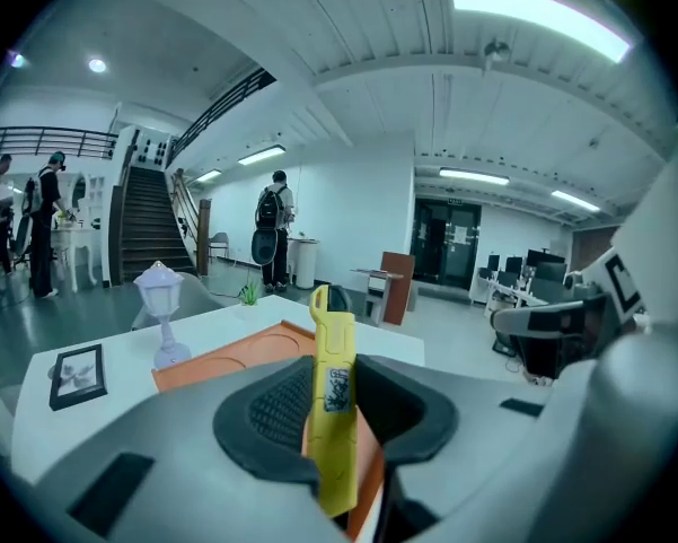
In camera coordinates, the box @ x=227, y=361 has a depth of 0.20m.
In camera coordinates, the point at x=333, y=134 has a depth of 2.54m.
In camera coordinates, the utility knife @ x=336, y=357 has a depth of 0.10m.
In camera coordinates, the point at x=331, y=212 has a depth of 2.79m.
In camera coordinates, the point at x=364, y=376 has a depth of 0.09m.
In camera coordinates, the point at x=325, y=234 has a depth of 2.87m.
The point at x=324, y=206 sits 2.82m from the camera.
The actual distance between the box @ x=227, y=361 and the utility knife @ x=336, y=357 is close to 0.20m.
